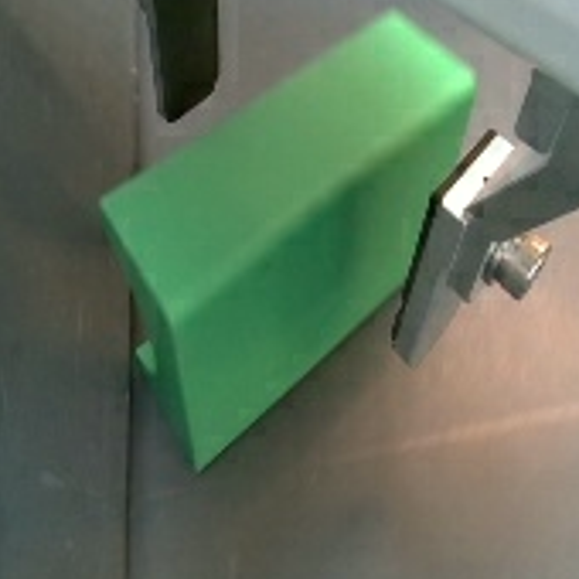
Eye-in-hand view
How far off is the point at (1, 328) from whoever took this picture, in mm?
Estimated at 131 mm.
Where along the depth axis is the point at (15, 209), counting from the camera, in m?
It's 0.149 m away.
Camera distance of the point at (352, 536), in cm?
About 14.9 cm.
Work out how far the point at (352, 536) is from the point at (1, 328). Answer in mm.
They're about 103 mm apart.
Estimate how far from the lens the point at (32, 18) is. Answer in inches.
Looks like 7.4 in.
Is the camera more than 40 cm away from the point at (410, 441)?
no
